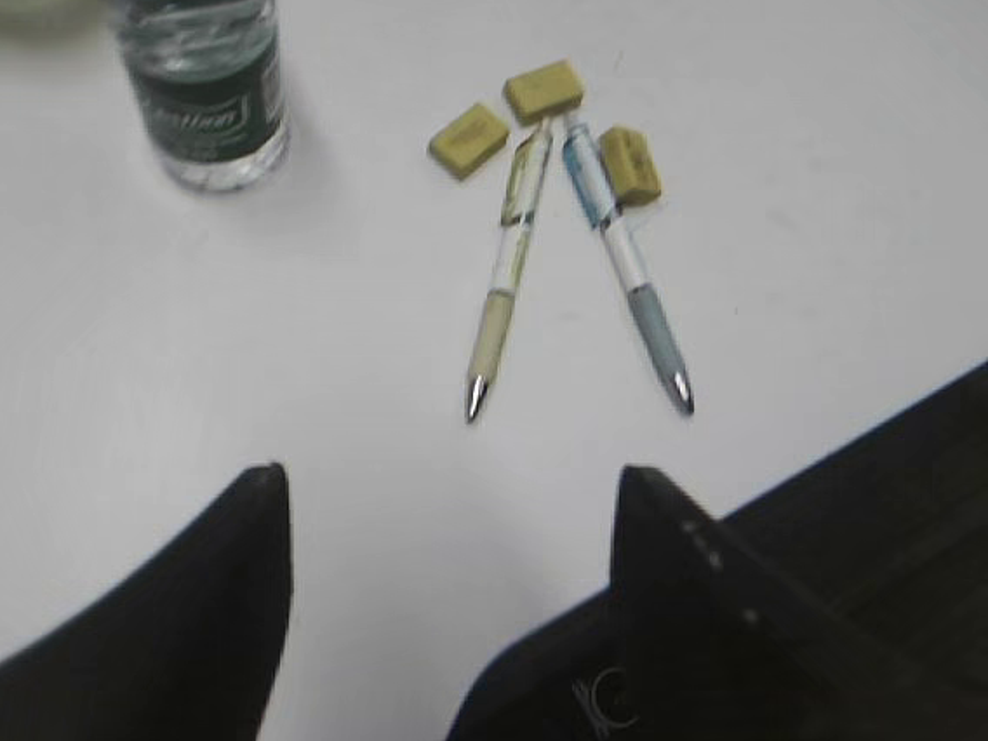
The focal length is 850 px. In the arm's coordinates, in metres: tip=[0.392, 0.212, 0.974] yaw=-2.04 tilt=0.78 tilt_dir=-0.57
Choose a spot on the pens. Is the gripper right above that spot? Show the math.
Pens: at (505, 268)
Where the gripper would land: (384, 621)
Error right in the image ≈ 0.047 m
Error up in the image ≈ 0.140 m
Image right, in the arm's axes = (cos(yaw), sin(yaw)) = (cos(-2.04), sin(-2.04)) = (-0.452, -0.892)
Image up, in the arm's axes = (-sin(yaw), cos(yaw)) = (0.892, -0.452)
Move = error right × image right + error up × image up = 0.047 × (-0.452, -0.892) + 0.140 × (0.892, -0.452) = (0.104, -0.105) m
Goal = tip + move = (0.392, 0.212) + (0.104, -0.105) = (0.496, 0.107) m
Length of the move = √(0.104² + (-0.105)²) = 0.148 m
Lined up (within 0.02 m)? 0.148 ≥ 0.02, so no
